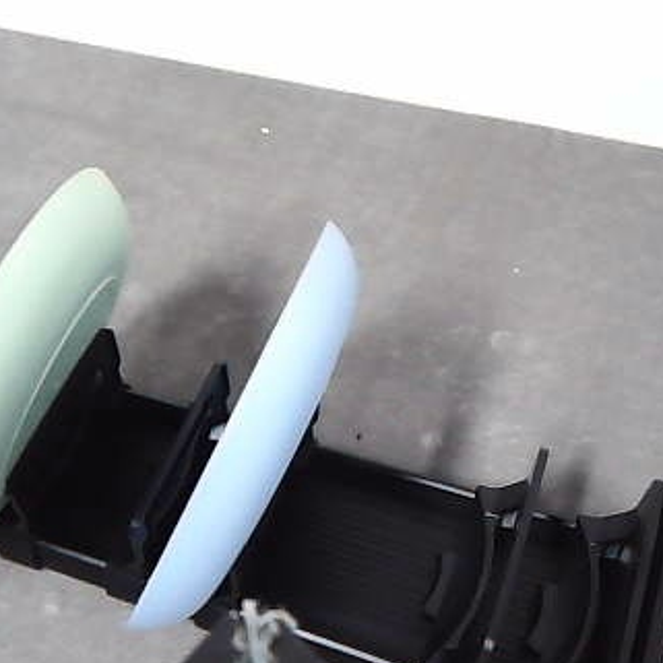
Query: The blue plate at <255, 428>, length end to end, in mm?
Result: 158
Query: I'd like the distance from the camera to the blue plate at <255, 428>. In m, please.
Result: 0.309
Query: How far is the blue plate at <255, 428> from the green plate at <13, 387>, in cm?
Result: 11.8
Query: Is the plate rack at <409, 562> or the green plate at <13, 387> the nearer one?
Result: green plate
